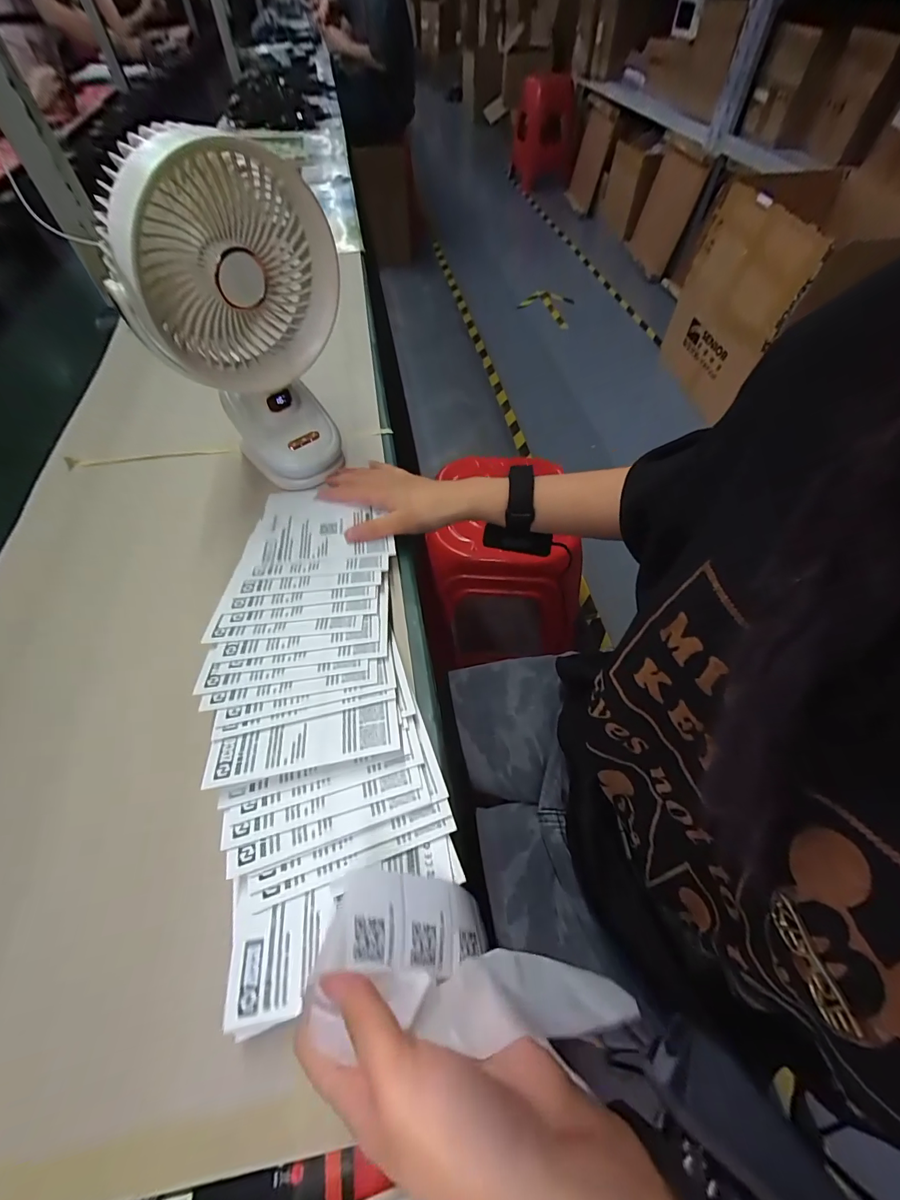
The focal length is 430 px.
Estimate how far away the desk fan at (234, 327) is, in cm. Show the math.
Edges: (255, 141), (260, 473)
True size ≈ 28.4 cm
Size in the image = sqrt((260 - 255)^2 + (473 - 141)^2) = 332 px
Distance = focal length * true size / size in the image = 430 * 28.4 / 332 = 36.8 cm
